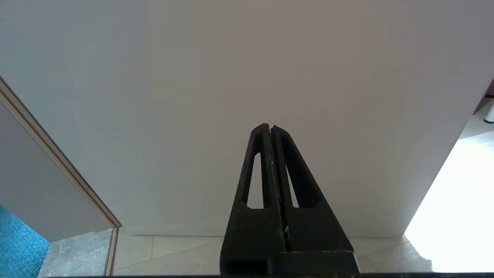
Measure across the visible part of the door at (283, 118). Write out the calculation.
Real size ≈ 93.2 cm
Opposite edges: (36, 118), (468, 118)
Size in pixels = 468 - 36 = 432 px
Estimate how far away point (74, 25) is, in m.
0.426
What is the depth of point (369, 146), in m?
0.571
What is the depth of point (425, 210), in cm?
88.3
